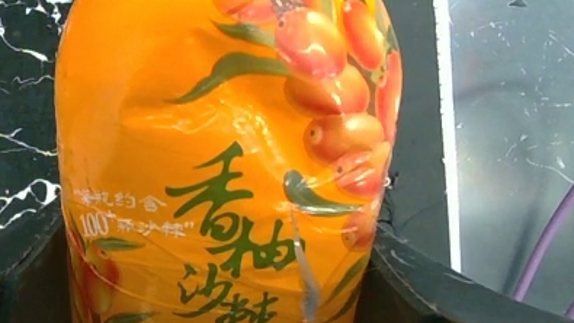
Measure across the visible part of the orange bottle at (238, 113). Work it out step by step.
Physical span ≈ 5.7 cm
Opposite edges: (57, 113), (397, 113)
Span in pixels = 397 − 57 = 340 px
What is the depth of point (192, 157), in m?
0.085
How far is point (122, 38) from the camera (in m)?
0.085
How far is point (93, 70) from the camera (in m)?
0.089
